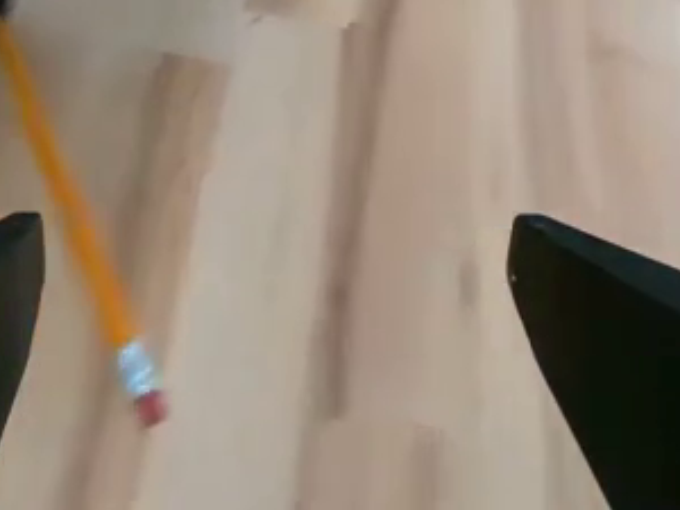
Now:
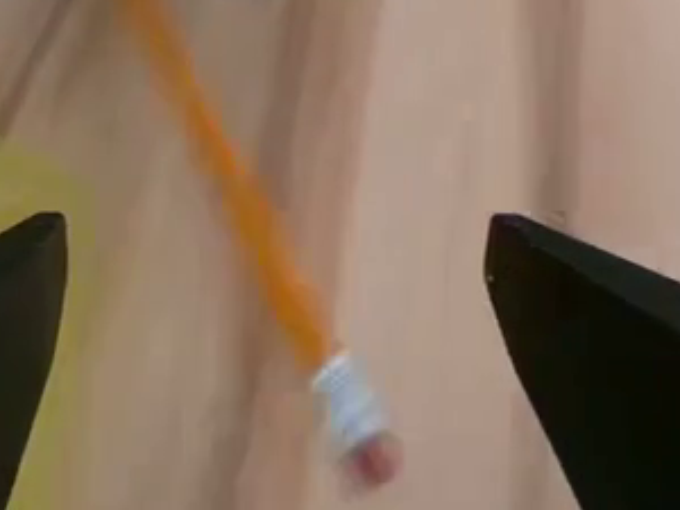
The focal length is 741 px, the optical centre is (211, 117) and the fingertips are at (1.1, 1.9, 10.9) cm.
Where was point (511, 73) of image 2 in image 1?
[322, 152]
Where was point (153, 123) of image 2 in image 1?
[32, 202]
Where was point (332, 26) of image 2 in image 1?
[183, 110]
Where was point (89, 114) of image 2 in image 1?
out of view
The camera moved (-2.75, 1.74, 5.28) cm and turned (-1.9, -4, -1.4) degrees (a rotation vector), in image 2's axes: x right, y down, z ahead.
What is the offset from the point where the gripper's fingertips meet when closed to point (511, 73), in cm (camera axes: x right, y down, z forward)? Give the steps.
In image 1: (322, 152)
Lens distortion: small
Corrected for the turn = (322, 152) rotated by (1.9, 4, 1.4) degrees = (375, 131)
Parallax in x = 375 - 511 = -136 px
Pixels from centre = 375 - 211 = 164 px
Depth = (focal length * move right - pixels from centre * move ahead) / parallax = (741 * (-2.75) - 164 * 5.28) / (-136) = (-2037.75 - 865.92) / (-136) = -2903.67 / (-136) = 21.4 cm
Right of the camera = (x - centre x) * depth / focal length = (511 - 211) * 21.4 / 741 = 8.7 cm
Down from the camera = (y - centre y) * depth / focal length = (73 - 117) * 21.4 / 741 = -1.3 cm
From the fingertips = (right, down, depth) - fingertips = (8.7, -1.3, 21.4) - (1.1, 1.9, 10.9) = (7.6, -3.2, 10.5) cm
Between the fingers? no
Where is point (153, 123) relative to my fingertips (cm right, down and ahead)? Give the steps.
In image 1: (32, 202)
Lens distortion: small
Corrected for the turn = (32, 202) rotated by (1.9, 4, 1.4) degrees = (85, 172)
Parallax in x = 85 - 153 = -68 px
Pixels from centre = 85 - 211 = -126 px
Depth = (focal length * move right - pixels from centre * move ahead) / parallax = (741 * (-2.75) - (-126) * 5.28) / (-68) = (-2037.75 - (-665.28)) / (-68) = -1372.47 / (-68) = 20.2 cm
Right of the camera = (x - centre x) * depth / focal length = (153 - 211) * 20.2 / 741 = -1.6 cm
Down from the camera = (y - centre y) * depth / focal length = (123 - 117) * 20.2 / 741 = 0.2 cm
From the fingertips = (right, down, depth) - fingertips = (-1.6, 0.2, 20.2) - (1.1, 1.9, 10.9) = (-2.7, -1.7, 9.3) cm
Between the fingers? no
